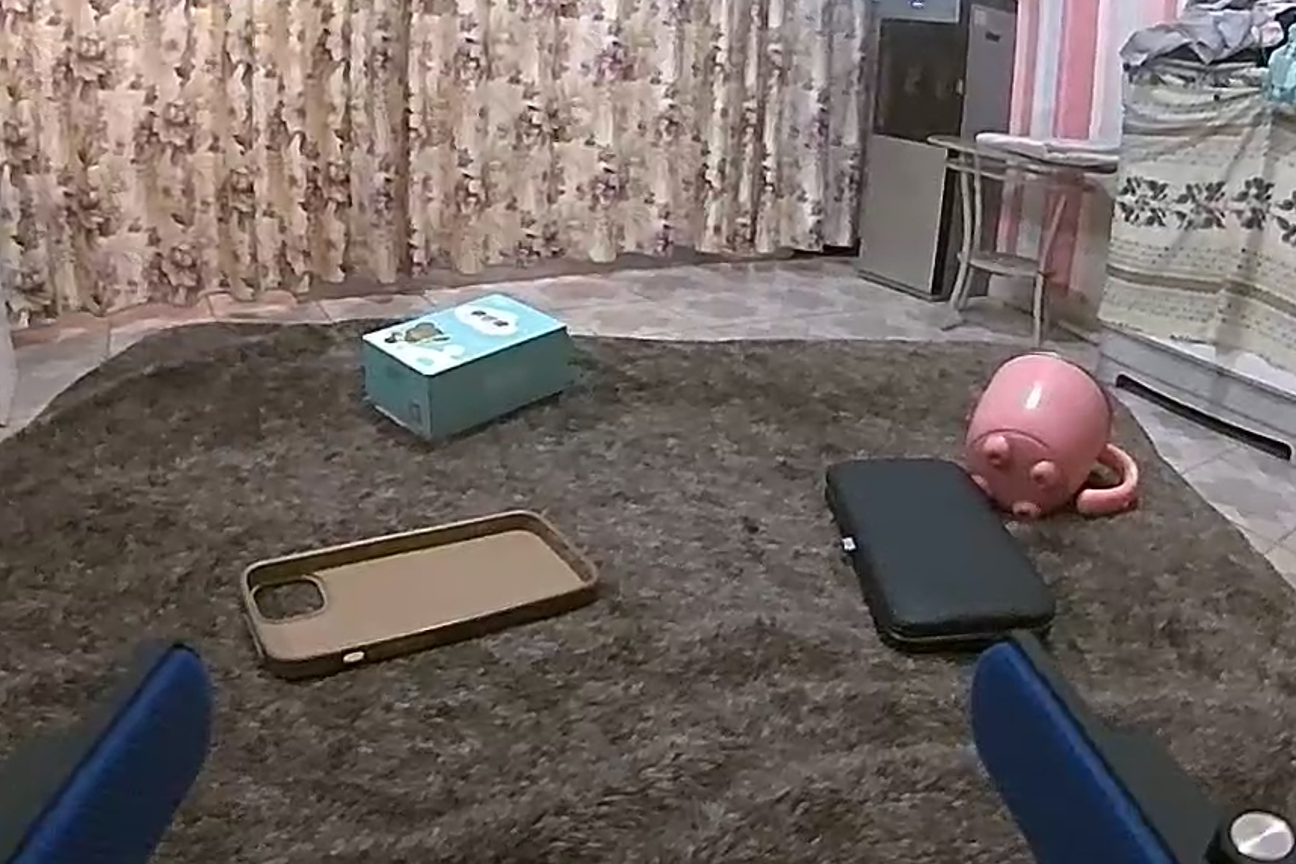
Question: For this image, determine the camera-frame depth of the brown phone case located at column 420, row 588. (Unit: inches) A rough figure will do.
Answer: Roughly 16 inches

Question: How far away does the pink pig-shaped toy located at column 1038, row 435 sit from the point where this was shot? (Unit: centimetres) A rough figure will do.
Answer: Roughly 45 centimetres

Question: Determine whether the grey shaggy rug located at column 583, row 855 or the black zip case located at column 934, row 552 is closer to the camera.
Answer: The grey shaggy rug

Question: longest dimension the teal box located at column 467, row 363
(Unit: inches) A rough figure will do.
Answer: Roughly 5 inches

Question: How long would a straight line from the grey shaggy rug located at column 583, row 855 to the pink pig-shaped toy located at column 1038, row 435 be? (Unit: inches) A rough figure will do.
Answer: Roughly 13 inches

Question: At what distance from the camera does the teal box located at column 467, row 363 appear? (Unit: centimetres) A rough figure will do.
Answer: Roughly 53 centimetres

